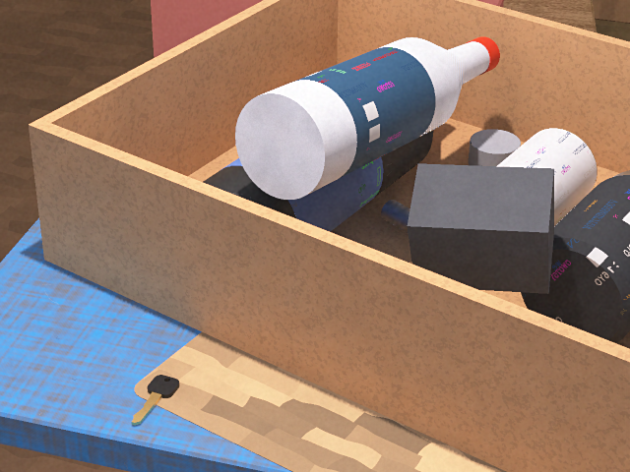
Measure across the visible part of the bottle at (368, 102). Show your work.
Real span ≈ 7.4 cm
Opposite edges: (347, 60), (392, 150)
Apparent span = √((392 − 347)² + (150 − 60)²) = 101 px
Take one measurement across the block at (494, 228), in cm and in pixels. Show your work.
Real span ≈ 9.4 cm
Opposite edges: (407, 225), (553, 231)
Apparent span = √((553 − 407)² + (231 − 225)²) = 146 px
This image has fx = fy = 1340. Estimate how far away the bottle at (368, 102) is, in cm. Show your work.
Depth = focal length × real span / apparent span = 1340 × 7.4 / 101 = 98.2 cm
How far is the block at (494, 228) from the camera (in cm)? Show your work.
Depth = focal length × real span / apparent span = 1340 × 9.4 / 146 = 86.3 cm
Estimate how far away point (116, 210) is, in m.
0.969
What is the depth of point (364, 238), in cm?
107.6
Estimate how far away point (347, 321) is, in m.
0.879
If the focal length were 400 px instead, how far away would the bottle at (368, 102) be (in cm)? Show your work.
Depth = focal length × real span / apparent span = 400 × 7.4 / 101 = 29.3 cm
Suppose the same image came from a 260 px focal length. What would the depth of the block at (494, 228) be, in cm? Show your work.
Depth = focal length × real span / apparent span = 260 × 9.4 / 146 = 16.7 cm
